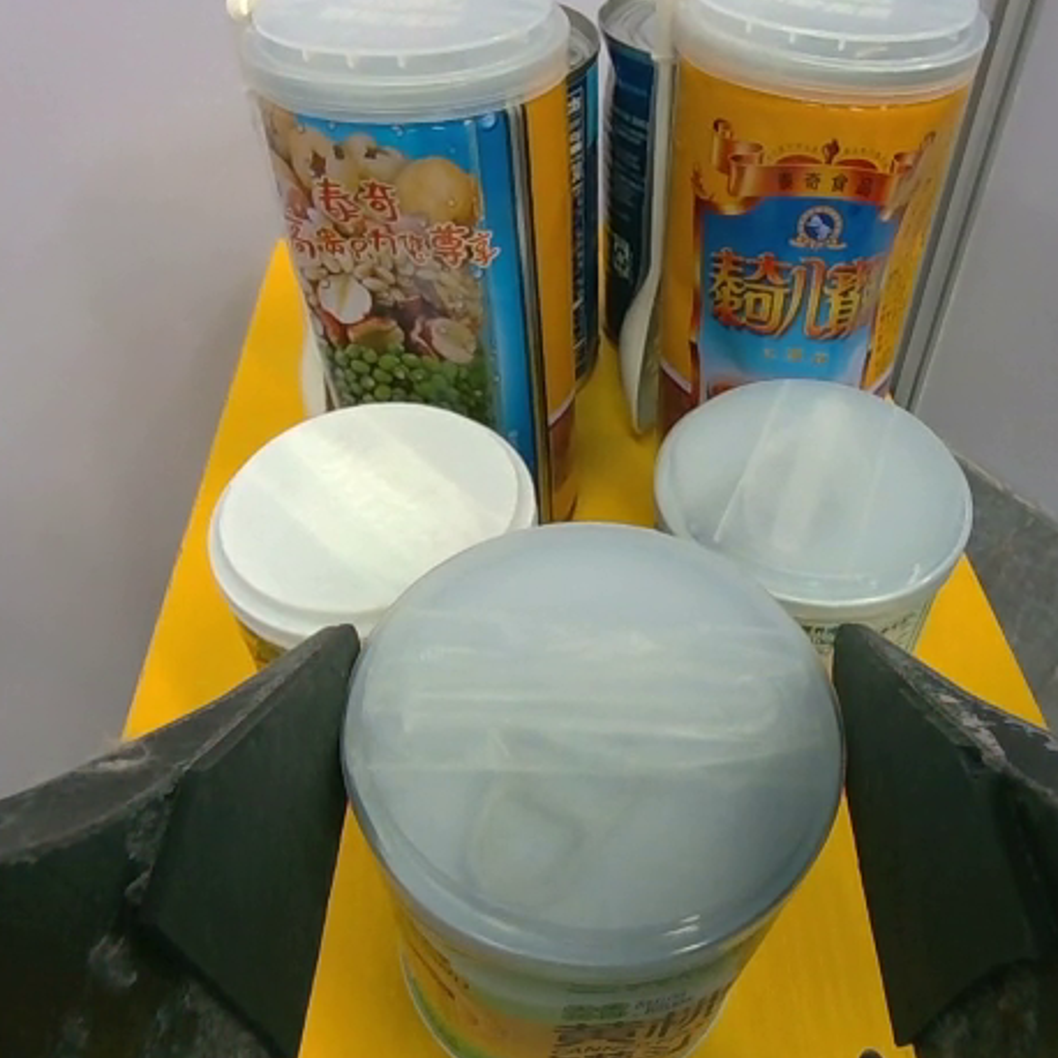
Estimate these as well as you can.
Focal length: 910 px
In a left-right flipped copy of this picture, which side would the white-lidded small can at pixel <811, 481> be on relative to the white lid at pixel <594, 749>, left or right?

Left.

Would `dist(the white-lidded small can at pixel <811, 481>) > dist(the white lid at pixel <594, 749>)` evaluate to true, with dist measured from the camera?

Yes.

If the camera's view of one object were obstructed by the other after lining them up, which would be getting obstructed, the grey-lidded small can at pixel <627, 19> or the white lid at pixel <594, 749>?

The grey-lidded small can.

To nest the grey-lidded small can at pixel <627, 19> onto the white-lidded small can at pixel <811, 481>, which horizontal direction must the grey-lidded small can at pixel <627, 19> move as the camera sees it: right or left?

Right.

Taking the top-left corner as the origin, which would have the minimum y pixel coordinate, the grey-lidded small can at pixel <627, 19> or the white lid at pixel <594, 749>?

The grey-lidded small can.

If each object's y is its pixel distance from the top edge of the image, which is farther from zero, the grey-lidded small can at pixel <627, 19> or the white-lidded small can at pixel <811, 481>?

The white-lidded small can.

